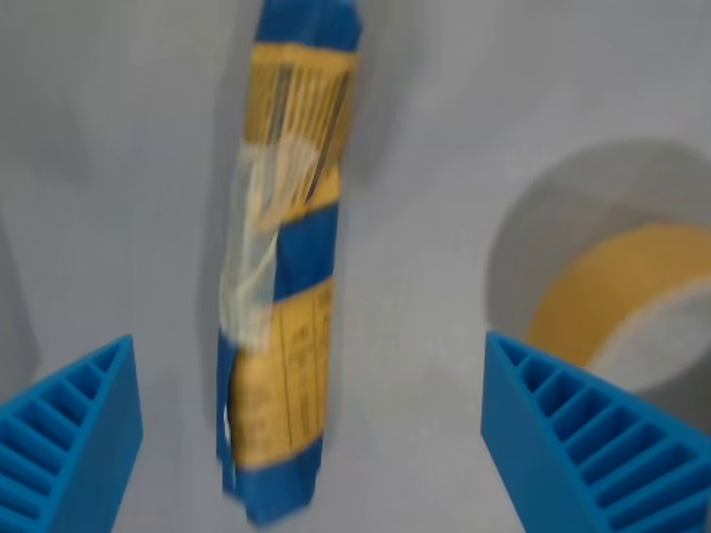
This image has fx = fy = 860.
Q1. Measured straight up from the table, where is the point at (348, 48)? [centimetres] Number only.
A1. 3.4

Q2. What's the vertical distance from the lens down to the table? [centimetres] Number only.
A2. 26.6

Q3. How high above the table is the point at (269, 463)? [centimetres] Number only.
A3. 3.3

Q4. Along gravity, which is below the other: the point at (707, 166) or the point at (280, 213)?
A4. point at (707, 166)

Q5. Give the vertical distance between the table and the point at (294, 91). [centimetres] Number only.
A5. 3.6

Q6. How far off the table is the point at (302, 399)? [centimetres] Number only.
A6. 2.6

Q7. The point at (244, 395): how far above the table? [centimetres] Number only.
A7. 3.5

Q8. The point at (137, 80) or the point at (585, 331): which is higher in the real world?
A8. point at (585, 331)

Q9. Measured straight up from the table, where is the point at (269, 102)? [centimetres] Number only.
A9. 3.4

